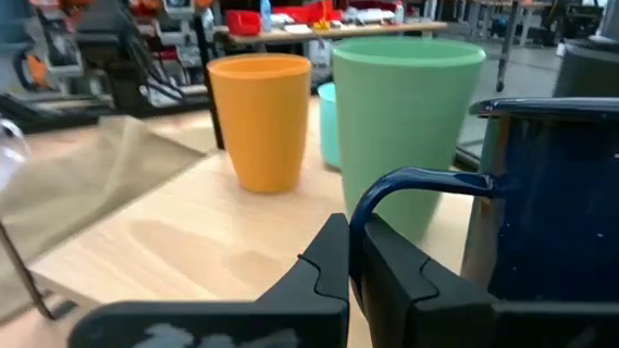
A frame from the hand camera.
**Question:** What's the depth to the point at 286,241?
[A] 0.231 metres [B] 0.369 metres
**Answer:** [A]

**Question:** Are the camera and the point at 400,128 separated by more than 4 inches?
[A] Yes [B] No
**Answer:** [A]

